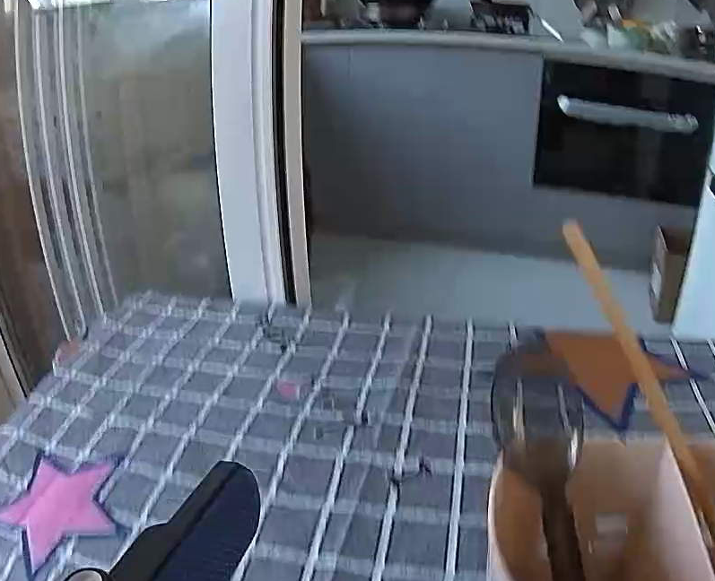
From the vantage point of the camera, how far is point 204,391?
43.4 centimetres

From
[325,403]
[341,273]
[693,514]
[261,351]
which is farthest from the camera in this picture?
[341,273]

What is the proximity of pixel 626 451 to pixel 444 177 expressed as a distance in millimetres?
1818

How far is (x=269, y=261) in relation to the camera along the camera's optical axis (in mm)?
559

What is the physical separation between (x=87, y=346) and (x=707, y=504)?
1.715 ft

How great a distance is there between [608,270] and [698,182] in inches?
17.95

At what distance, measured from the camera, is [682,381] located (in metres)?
0.401

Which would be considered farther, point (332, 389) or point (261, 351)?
point (261, 351)

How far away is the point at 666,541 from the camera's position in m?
0.160

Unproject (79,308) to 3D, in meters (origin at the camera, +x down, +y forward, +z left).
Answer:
(0.023, 0.744, 0.415)

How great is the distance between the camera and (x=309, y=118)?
2013 millimetres

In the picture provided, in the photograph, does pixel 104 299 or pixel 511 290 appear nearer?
pixel 104 299

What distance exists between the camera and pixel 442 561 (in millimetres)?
279

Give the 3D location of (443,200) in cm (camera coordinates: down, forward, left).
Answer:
(-32.5, 196.0, -30.4)

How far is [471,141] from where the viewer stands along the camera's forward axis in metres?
1.829

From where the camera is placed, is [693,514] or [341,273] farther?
[341,273]

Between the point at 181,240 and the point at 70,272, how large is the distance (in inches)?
7.77

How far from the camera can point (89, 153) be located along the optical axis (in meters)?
0.647

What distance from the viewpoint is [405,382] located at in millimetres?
431

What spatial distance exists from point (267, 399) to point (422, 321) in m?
0.172

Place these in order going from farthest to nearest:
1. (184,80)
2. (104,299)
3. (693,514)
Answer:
(104,299), (184,80), (693,514)

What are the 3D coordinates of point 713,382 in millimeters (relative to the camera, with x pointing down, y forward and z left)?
(79, 394, -298)

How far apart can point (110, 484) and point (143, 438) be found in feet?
0.160
